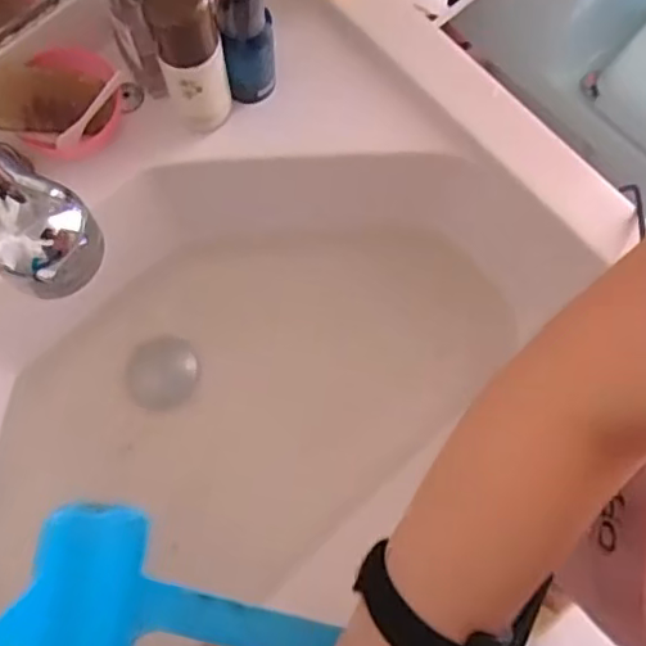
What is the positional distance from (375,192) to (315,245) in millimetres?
74

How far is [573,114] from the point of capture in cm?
104.9

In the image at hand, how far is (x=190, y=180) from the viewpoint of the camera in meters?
0.57

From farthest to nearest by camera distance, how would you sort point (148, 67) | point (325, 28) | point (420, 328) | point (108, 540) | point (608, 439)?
point (420, 328) > point (325, 28) > point (148, 67) > point (108, 540) > point (608, 439)

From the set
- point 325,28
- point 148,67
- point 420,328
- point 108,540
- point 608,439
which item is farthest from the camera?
point 420,328

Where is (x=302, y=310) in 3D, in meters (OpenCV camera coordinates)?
(-0.019, -0.012, 0.655)

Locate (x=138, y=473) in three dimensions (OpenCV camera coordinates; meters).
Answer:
(-0.162, 0.130, 0.650)

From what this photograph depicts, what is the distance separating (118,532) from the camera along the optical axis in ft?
1.50

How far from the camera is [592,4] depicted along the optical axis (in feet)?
3.13

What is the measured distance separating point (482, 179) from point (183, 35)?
265 millimetres

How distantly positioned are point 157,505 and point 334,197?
304 millimetres

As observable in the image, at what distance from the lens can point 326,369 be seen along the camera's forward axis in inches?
26.16

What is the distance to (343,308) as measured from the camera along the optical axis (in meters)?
0.65

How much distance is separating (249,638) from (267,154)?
0.34 metres

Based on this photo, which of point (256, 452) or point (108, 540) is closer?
point (108, 540)

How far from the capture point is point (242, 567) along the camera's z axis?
0.64 m

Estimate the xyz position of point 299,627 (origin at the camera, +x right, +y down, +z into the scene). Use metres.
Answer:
(-0.016, 0.188, 0.484)

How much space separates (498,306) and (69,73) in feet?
1.30

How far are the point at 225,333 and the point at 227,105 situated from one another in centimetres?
21.5

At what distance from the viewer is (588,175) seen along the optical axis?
21.90 inches

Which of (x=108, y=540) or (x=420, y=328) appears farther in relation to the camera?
(x=420, y=328)

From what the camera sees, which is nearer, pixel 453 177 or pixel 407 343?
pixel 453 177

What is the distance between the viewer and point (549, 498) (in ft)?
1.08
